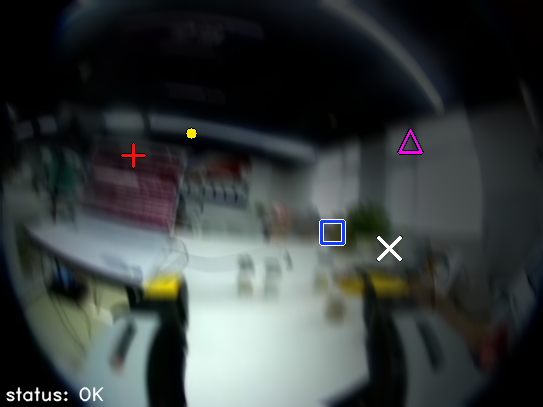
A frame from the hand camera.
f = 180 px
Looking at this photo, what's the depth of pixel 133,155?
1.2 ft

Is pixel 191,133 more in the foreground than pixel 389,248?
no

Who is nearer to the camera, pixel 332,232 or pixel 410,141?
pixel 332,232

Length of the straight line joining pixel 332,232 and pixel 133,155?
4.5 ft

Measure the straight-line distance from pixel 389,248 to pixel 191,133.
17.2 ft

